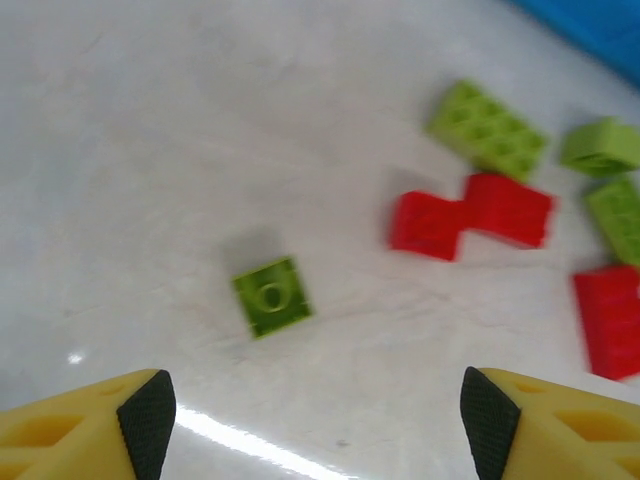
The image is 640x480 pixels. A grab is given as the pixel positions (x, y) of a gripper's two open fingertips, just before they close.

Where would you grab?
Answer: [[220, 314], [317, 274]]

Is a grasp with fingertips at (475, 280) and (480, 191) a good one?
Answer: No

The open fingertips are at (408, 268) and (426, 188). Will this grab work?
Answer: Yes

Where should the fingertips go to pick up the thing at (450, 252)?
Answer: [[412, 292], [424, 164]]

